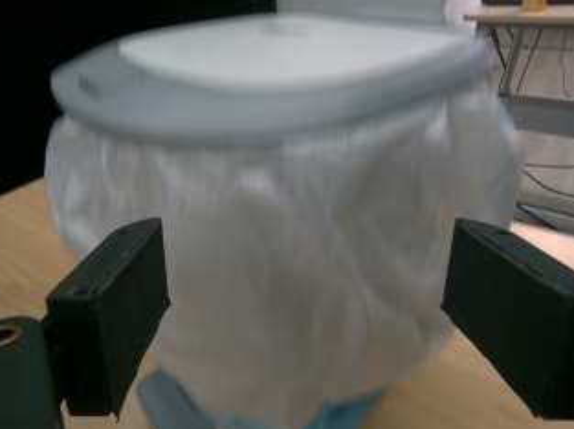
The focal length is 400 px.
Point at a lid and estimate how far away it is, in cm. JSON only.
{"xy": [250, 76], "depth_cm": 15.4}
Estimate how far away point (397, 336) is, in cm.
18.2
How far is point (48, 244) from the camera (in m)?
0.496
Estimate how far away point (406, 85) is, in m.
0.142
